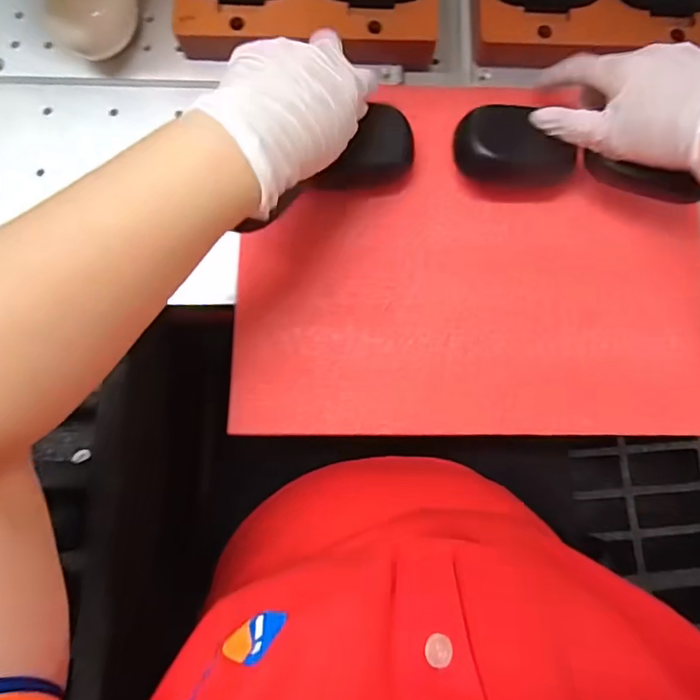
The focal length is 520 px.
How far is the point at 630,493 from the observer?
637 millimetres

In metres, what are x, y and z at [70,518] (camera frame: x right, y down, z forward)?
(-0.172, 0.103, 0.339)

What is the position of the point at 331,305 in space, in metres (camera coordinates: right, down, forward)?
(-0.013, -0.034, 0.373)

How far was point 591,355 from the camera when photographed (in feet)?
1.203

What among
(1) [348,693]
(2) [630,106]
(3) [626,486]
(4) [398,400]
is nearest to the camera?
(1) [348,693]

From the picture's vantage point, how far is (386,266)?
37.4 cm

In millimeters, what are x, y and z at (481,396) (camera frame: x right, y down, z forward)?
(92, 31, 362)

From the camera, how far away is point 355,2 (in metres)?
0.359

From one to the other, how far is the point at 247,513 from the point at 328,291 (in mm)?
226

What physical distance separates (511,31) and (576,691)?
39.4 cm

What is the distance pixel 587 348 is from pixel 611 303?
38 mm

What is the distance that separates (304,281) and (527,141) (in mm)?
193

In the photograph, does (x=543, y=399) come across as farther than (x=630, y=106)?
Yes

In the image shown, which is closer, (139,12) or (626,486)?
(139,12)

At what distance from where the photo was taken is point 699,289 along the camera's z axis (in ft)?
1.196

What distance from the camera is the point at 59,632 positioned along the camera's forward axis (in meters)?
0.228

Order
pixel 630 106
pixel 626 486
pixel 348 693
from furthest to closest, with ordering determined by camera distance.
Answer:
pixel 626 486
pixel 630 106
pixel 348 693

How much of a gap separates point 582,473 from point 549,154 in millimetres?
430

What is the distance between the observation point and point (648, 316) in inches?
14.38

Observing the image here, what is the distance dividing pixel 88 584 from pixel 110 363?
0.173 meters

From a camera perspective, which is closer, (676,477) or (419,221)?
(419,221)

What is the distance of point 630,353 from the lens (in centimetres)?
36.5

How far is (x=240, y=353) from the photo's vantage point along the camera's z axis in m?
0.365
